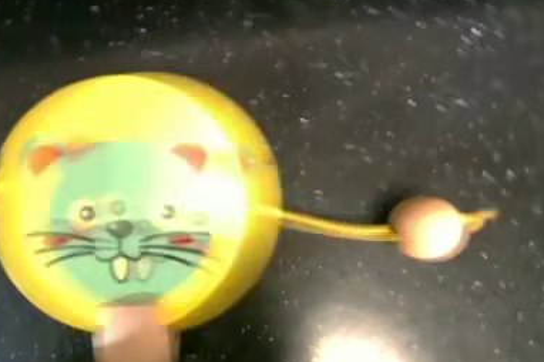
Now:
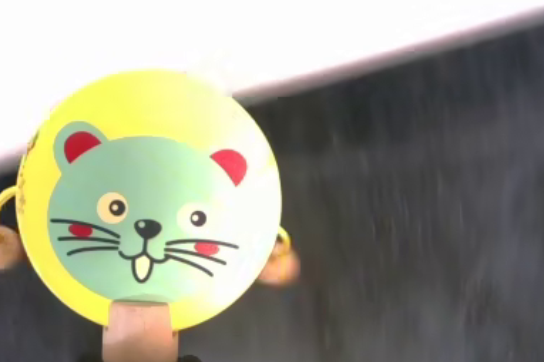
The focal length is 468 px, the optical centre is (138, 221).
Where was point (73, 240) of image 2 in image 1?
moved
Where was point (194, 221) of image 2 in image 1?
moved
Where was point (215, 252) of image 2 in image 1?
moved
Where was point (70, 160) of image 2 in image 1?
moved
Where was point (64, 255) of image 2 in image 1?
moved
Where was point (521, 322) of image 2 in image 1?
out of view
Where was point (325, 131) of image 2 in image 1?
out of view
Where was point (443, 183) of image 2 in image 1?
out of view
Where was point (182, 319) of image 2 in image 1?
moved
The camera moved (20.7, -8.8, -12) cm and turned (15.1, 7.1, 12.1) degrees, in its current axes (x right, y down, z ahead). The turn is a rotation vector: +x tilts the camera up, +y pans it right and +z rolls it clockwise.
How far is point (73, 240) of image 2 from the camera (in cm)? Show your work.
In image 1: it moved, so can't triangulate
Estimated depth ≈ 8.7 cm
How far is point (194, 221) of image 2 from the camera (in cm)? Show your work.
In image 1: it moved, so can't triangulate
Estimated depth ≈ 8.7 cm
